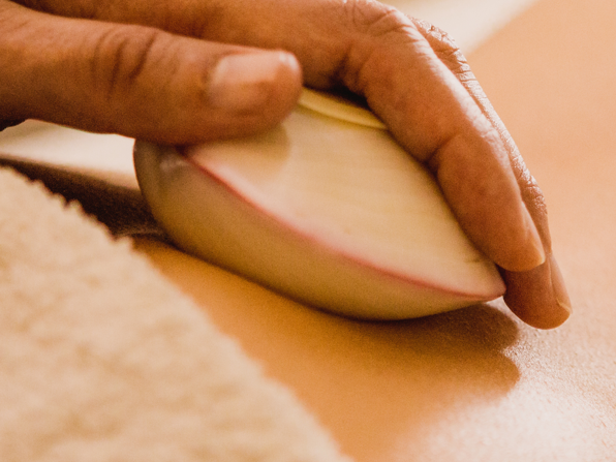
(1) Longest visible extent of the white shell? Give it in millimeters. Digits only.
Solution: 74
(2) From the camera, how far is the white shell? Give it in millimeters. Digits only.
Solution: 235
